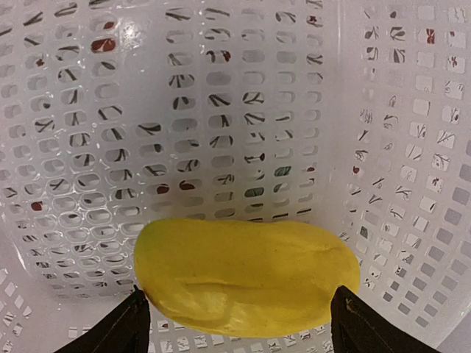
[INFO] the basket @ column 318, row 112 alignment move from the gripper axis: right: 4.3 centimetres, up: 6.4 centimetres
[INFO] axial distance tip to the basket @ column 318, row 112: 6.8 centimetres
